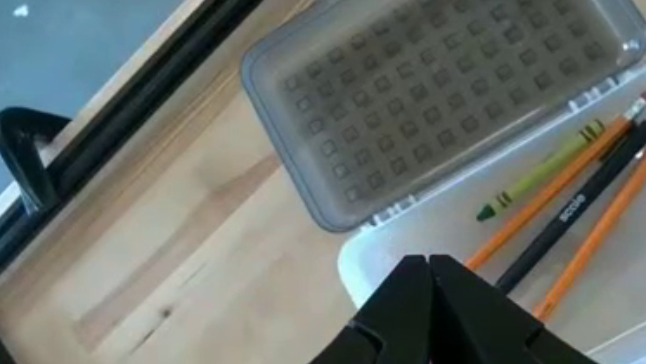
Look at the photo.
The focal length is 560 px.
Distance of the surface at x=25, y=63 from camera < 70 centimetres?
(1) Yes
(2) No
2
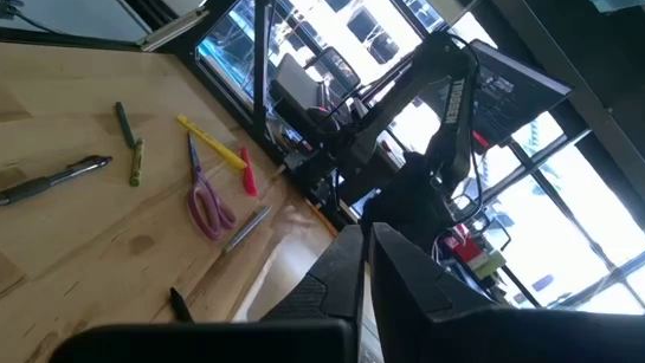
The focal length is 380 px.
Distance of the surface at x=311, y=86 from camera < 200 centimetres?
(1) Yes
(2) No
1
